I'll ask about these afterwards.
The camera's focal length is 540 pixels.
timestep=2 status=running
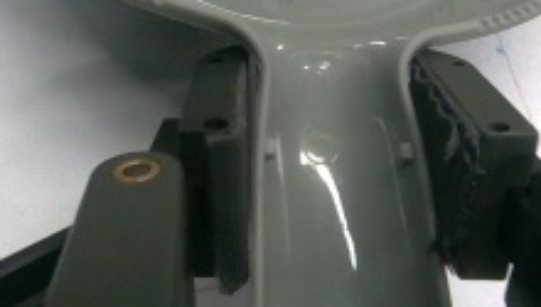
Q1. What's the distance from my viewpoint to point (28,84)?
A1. around 0.123 m

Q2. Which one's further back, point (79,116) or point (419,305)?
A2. point (79,116)

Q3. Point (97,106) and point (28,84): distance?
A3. around 0.016 m

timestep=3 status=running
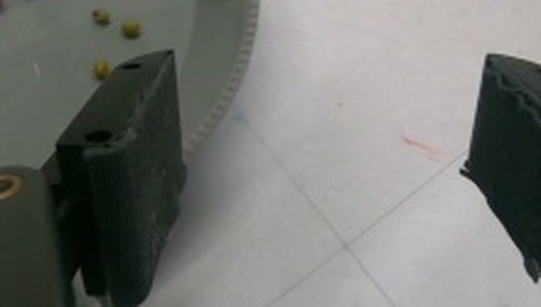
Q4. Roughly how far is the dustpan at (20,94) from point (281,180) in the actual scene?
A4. around 0.080 m

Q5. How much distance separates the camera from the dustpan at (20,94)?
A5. around 0.159 m

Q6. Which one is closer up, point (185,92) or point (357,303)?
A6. point (357,303)

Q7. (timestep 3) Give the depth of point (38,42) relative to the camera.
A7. around 0.167 m

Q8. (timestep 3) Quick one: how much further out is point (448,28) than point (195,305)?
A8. around 0.050 m

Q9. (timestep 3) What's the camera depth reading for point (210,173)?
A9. around 0.154 m

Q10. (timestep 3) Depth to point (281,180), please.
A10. around 0.156 m

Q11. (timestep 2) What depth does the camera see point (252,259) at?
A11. around 0.089 m

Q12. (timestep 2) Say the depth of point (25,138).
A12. around 0.119 m

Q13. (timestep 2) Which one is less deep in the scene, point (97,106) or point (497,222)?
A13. point (497,222)

